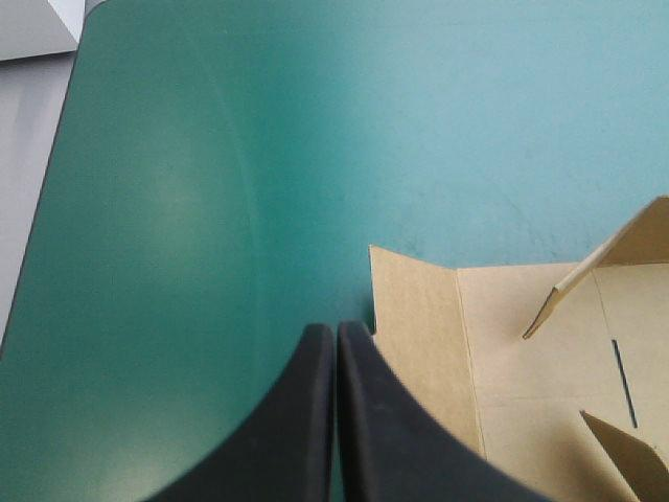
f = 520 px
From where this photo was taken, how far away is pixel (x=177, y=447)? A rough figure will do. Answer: Roughly 35 cm from the viewpoint.
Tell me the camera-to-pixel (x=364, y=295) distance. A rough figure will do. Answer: About 38 cm from the camera.
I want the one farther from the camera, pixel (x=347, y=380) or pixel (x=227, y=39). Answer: My answer is pixel (x=227, y=39).
